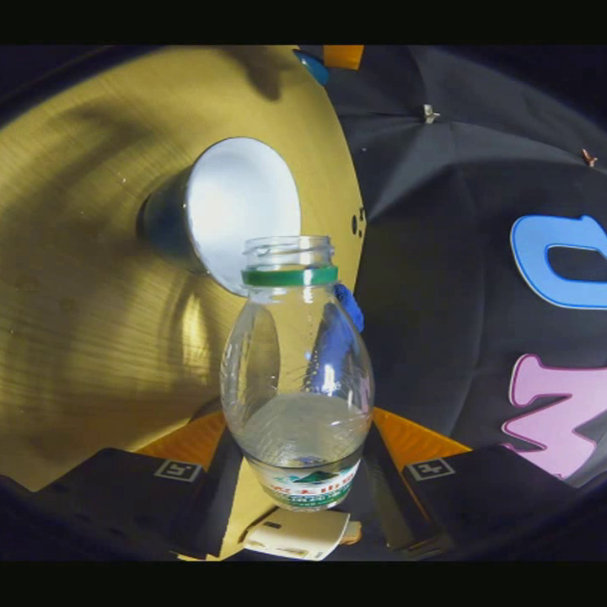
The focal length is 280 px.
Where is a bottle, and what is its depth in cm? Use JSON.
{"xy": [297, 380], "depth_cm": 9.0}
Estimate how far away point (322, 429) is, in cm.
9.4
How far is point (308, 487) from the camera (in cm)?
10.2
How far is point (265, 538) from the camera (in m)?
0.224
